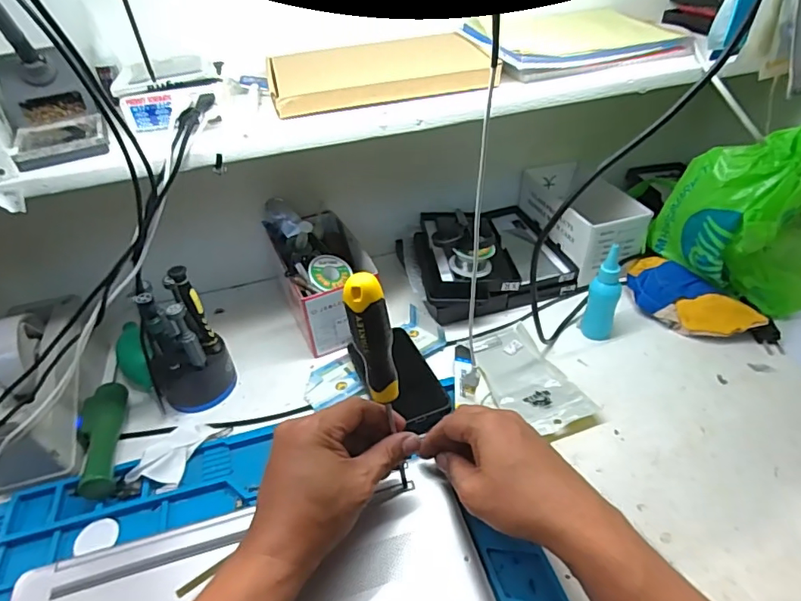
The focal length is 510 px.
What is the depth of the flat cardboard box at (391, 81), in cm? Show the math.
Edges: (268, 87), (490, 54)
True size ≈ 22.9 cm
Apparent size = √((490 - 268)² + (87 - 54)²) = 224 px
Distance = focal length · true size / apparent size = 510 · 22.9 / 224 = 52.1 cm
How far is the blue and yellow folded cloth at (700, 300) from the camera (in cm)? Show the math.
Edges: (625, 264), (744, 333)
True size ≈ 17.2 cm
Apparent size = √((744 - 625)² + (333 - 264)²) = 138 px
Distance = focal length · true size / apparent size = 510 · 17.2 / 138 = 63.6 cm
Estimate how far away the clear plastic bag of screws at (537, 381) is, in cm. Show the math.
Edges: (483, 337), (571, 433)
True size ≈ 14.7 cm
Apparent size = √((571 - 483)² + (433 - 337)²) = 130 px
Distance = focal length · true size / apparent size = 510 · 14.7 / 130 = 57.7 cm
